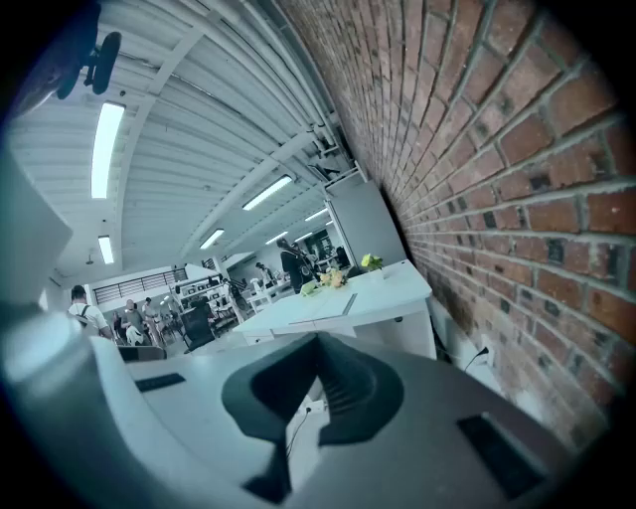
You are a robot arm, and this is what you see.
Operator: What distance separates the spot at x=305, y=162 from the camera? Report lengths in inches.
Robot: 114.7 inches, roughly.
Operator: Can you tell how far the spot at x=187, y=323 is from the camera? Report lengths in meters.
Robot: Depth: 2.125 meters.
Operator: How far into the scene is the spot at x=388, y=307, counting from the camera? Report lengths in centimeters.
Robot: The camera is 49.2 centimeters from the spot at x=388, y=307.
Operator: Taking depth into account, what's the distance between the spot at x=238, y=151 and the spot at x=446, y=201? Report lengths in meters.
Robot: Around 2.673 meters.
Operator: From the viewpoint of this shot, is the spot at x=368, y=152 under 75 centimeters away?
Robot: no
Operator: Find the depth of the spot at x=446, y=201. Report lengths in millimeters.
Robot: 424 millimeters from the camera.
